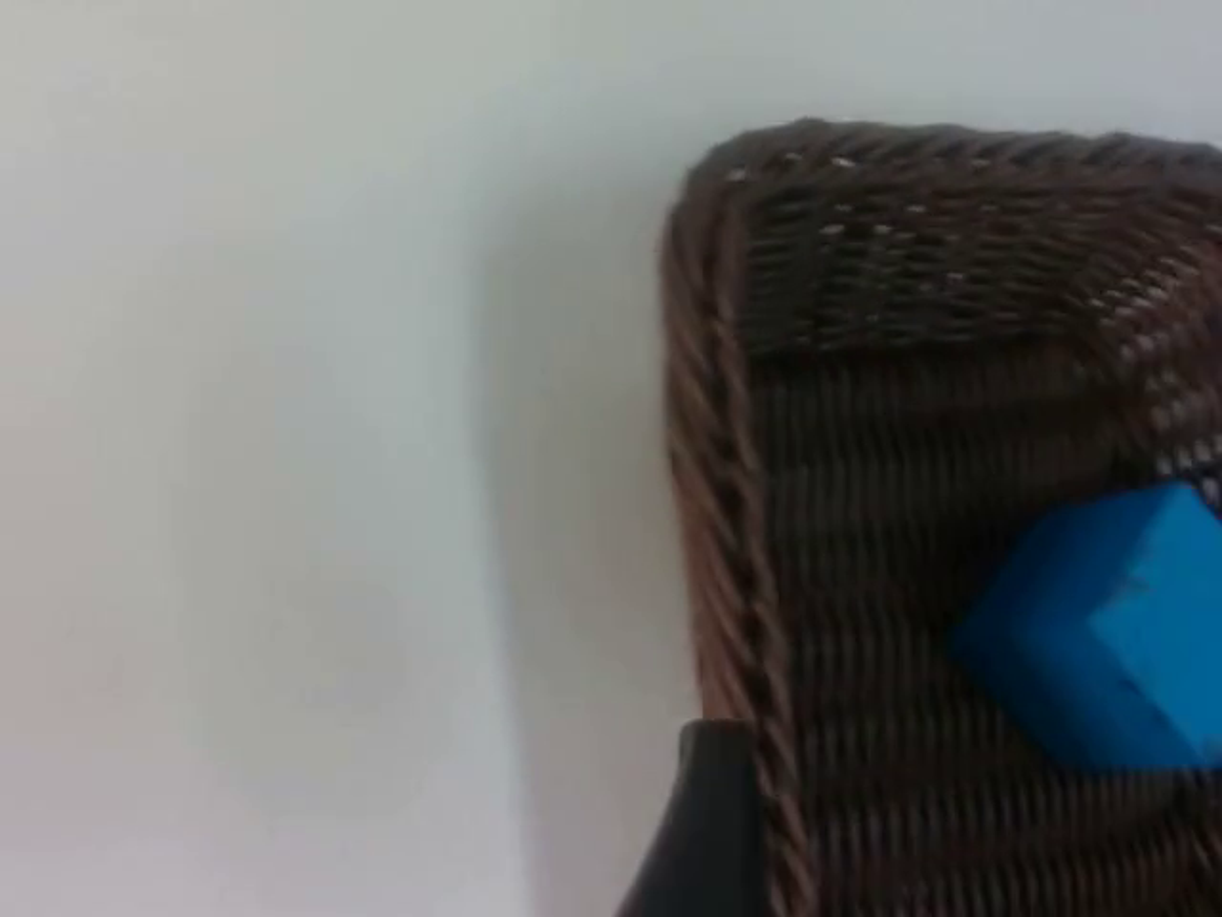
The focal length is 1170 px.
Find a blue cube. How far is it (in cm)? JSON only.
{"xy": [1117, 633], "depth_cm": 26.8}
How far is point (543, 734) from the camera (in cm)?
29.0
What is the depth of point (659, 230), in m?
0.327
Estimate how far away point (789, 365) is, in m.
0.320
